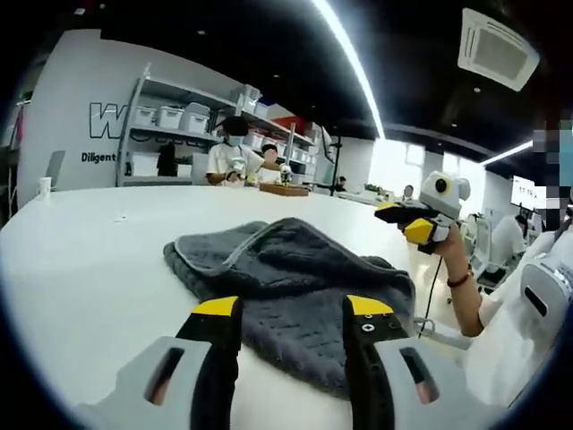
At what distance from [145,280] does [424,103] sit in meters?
4.50

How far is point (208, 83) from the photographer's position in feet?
7.72

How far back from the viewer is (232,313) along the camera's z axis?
0.275ft

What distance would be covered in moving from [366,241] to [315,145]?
465.3 centimetres

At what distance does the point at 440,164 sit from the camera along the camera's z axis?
4290 millimetres

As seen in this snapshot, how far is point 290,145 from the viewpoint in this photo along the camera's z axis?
3.67 m

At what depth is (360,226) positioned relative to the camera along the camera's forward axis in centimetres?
71.5

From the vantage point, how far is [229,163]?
5.074ft

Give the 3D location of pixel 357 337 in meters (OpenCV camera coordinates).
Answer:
(0.030, 0.054, 0.067)

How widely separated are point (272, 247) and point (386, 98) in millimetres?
4318

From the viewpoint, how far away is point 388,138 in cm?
494.3

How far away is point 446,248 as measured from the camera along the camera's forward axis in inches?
9.97

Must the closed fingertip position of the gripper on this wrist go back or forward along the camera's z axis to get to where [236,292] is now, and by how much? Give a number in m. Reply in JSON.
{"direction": "forward", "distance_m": 0.062}

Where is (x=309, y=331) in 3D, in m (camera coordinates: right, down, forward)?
(0.018, 0.107, 0.150)

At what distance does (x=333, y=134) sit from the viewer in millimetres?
5606

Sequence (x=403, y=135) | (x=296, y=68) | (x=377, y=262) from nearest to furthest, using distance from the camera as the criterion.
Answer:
(x=377, y=262), (x=296, y=68), (x=403, y=135)

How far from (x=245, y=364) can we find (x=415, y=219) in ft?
0.97

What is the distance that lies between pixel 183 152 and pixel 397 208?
2.96 metres

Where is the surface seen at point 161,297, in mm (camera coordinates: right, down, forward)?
(-142, 91, 160)

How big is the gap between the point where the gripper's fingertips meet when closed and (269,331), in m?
0.06

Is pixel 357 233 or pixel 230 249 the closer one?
pixel 230 249

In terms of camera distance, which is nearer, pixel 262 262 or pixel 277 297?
pixel 277 297

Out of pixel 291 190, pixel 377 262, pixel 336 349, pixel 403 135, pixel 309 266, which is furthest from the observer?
pixel 403 135

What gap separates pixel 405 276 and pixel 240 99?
2844mm

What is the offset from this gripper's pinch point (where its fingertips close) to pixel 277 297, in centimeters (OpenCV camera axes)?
(-1.2, 4.1, 7.2)

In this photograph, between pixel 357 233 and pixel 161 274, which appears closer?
pixel 161 274

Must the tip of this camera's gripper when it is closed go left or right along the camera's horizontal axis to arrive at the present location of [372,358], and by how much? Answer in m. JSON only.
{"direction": "right", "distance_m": 0.034}
